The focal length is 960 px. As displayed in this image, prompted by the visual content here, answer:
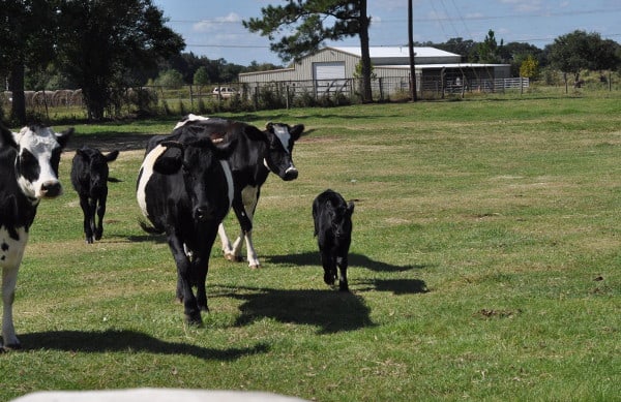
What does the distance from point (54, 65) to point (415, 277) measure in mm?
47832

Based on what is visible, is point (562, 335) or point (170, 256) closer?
point (562, 335)

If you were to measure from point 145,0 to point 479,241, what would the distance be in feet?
155

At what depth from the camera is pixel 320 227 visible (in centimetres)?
1107

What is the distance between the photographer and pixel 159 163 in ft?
32.1

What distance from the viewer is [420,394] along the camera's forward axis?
22.9 ft

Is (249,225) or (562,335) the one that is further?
(249,225)

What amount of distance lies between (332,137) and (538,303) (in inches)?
1059

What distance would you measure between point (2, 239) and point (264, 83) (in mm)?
55046

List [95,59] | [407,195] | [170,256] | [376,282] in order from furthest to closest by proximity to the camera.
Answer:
[95,59]
[407,195]
[170,256]
[376,282]

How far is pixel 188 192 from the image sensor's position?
959cm

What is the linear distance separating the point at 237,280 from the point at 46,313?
2.53 m

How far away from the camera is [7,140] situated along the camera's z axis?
8211 millimetres

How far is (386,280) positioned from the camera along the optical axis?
37.8 feet

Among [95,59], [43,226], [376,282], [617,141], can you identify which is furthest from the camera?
[95,59]

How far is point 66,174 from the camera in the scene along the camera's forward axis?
25.8 m

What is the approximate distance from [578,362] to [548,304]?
208 cm

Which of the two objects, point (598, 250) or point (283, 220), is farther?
point (283, 220)

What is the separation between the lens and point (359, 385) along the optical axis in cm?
723

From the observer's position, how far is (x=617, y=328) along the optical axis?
866cm

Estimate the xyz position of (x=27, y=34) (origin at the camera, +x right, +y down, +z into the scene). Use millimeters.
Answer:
(-12398, -7298, 41969)

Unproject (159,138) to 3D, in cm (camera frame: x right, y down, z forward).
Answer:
(-189, -78, 1205)

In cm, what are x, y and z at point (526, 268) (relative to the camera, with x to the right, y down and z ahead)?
(266, 83, 1181)
